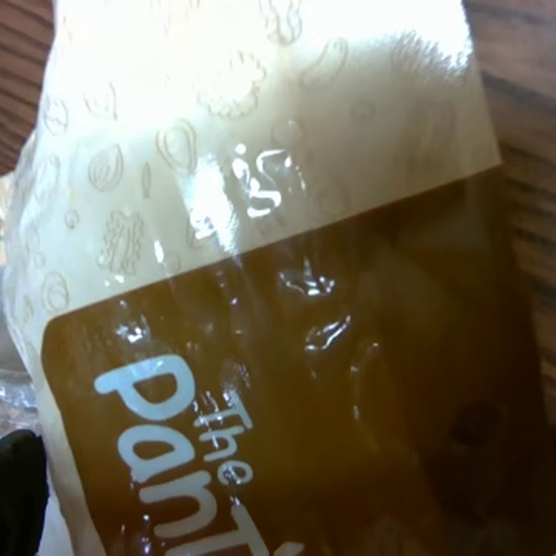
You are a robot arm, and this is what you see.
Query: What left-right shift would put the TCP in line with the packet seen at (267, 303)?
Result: left by 0.6cm
